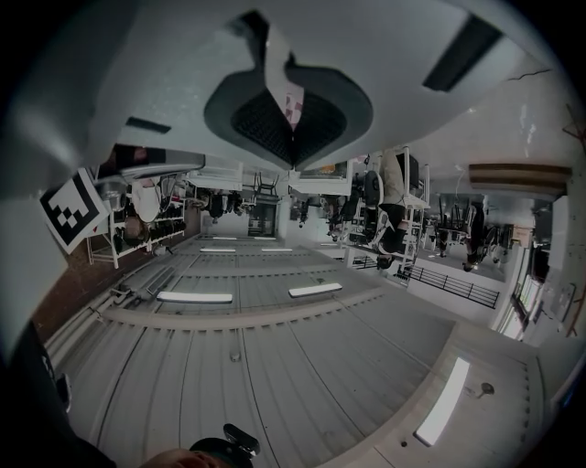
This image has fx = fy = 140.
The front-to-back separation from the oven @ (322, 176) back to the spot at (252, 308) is 1.46m.
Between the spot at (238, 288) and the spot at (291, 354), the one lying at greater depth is the spot at (238, 288).
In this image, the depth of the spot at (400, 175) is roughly 1.41m.
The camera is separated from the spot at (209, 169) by 1.79m.
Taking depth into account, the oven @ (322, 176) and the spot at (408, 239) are 2.45m apart.
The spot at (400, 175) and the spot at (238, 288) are 3.68m apart.
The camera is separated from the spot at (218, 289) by 2.80m.
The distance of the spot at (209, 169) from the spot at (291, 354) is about 2.88m.
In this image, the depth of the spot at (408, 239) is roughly 2.21m.
